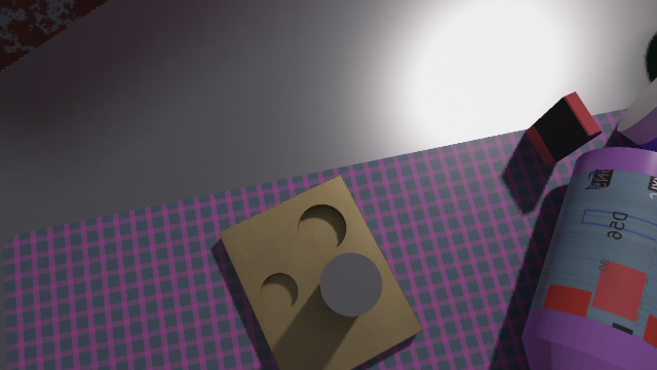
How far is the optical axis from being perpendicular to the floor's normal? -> 74°
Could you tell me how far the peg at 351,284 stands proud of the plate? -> 6.3cm
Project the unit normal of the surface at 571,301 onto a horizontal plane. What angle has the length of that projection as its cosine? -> 40°
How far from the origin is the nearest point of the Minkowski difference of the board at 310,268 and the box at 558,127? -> 13.4cm
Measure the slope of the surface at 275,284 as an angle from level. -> 0°
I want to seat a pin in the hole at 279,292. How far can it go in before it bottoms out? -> 0.9cm
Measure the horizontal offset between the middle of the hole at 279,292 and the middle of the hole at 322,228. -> 4.8cm
